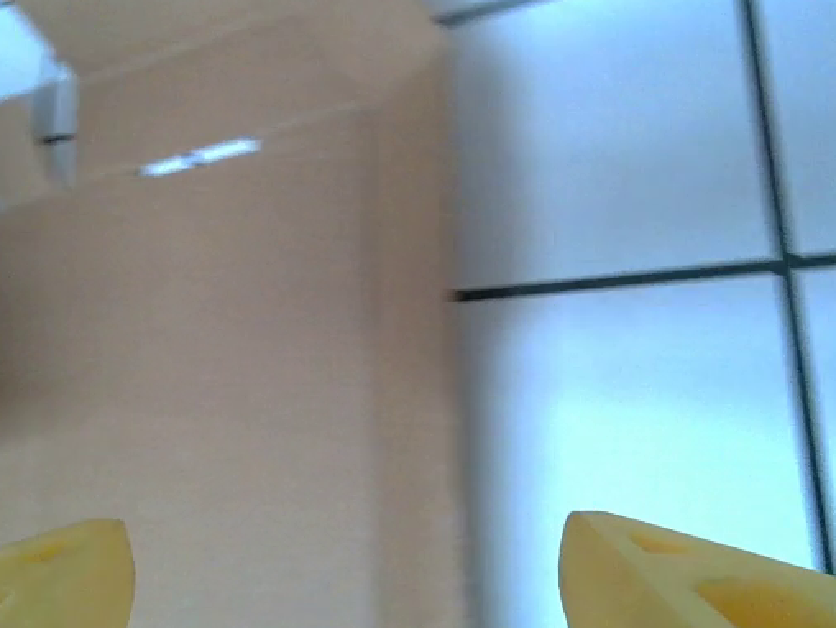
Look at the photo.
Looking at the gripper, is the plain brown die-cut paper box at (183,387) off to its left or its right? left
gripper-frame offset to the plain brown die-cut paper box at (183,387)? left 59 mm, down 65 mm and forward 142 mm
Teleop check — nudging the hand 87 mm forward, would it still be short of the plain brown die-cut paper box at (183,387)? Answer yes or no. yes
